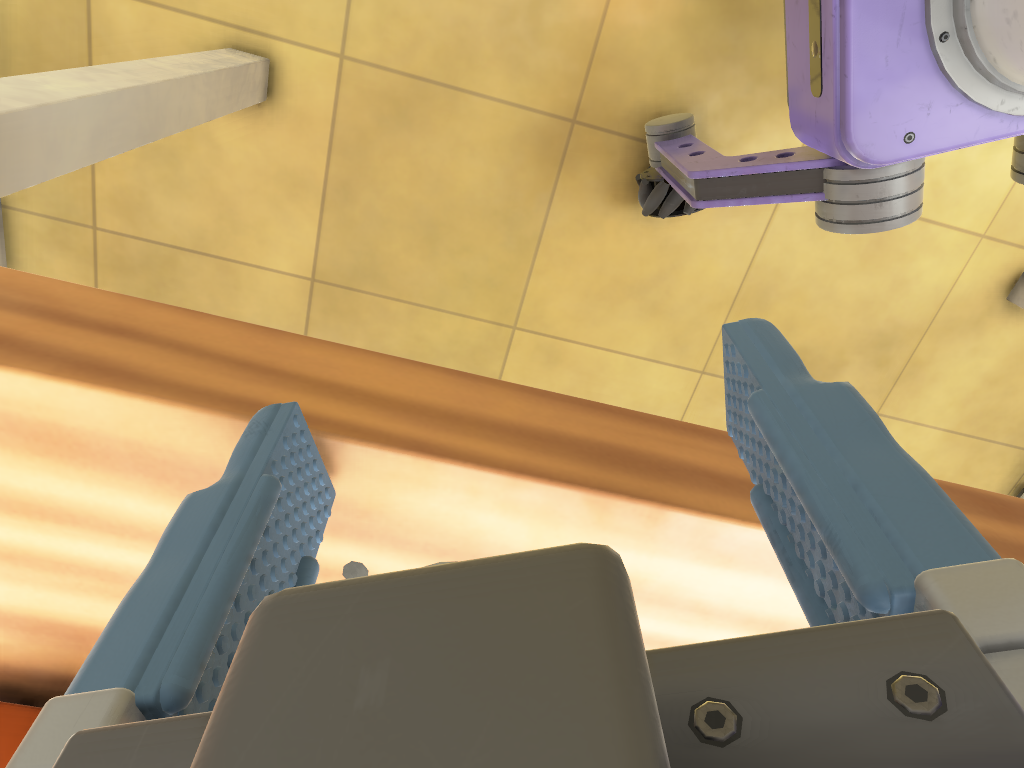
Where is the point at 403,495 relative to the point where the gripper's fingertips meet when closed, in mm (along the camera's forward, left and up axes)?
(17, 28, -22)

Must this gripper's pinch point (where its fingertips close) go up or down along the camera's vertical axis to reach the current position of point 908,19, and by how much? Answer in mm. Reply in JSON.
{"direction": "up", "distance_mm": 262}

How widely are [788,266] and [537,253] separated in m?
0.360

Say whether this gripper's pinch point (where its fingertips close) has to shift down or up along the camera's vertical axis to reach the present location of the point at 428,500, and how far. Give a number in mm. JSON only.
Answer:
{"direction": "down", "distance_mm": 23}

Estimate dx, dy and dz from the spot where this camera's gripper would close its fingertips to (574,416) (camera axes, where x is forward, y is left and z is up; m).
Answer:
(0.048, -0.018, -0.003)

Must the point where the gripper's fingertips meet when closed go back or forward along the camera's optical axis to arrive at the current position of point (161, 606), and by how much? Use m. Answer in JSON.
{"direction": "back", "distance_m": 0.054}

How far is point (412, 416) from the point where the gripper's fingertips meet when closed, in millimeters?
37

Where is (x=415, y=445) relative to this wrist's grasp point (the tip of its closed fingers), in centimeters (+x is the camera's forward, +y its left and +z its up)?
(1.4, 2.5, -0.8)

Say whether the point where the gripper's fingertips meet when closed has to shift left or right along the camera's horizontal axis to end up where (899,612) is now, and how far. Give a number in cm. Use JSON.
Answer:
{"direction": "right", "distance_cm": 4.7}

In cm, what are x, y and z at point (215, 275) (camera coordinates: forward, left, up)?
(98.2, 42.4, 15.5)

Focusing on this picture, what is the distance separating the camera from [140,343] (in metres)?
0.180

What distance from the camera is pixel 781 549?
0.121 metres

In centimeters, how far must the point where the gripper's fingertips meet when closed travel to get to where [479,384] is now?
5.2

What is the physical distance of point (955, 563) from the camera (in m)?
0.083

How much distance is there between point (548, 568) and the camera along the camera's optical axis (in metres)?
0.053

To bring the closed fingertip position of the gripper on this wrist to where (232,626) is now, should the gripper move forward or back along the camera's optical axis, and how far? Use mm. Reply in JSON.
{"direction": "back", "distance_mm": 46}

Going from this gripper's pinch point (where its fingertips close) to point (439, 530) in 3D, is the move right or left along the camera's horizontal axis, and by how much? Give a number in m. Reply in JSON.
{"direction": "left", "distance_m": 0.020}

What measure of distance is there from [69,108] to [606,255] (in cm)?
66.8

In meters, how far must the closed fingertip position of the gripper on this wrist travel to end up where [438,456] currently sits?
0.026

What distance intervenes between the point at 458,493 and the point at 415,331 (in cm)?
86.8
